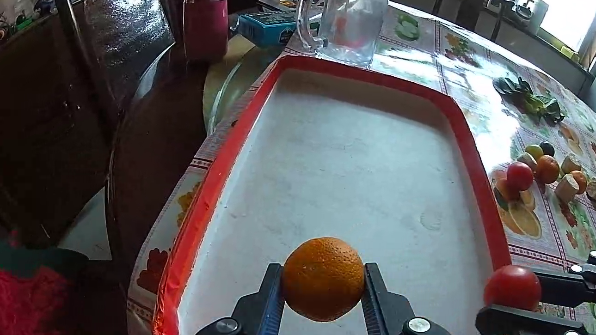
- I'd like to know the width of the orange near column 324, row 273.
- 0.032 meters
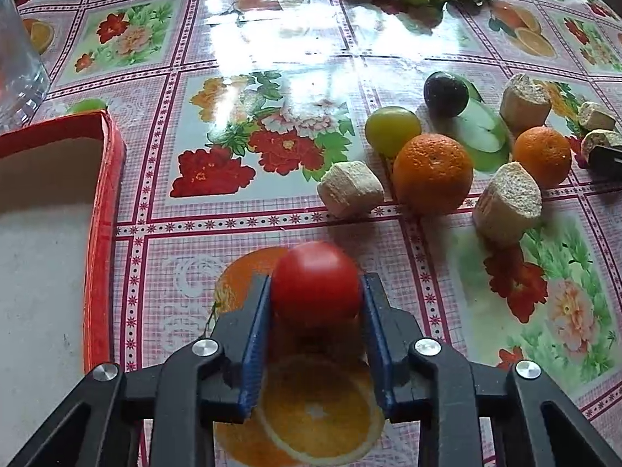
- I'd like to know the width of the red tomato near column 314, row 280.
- 0.030 meters
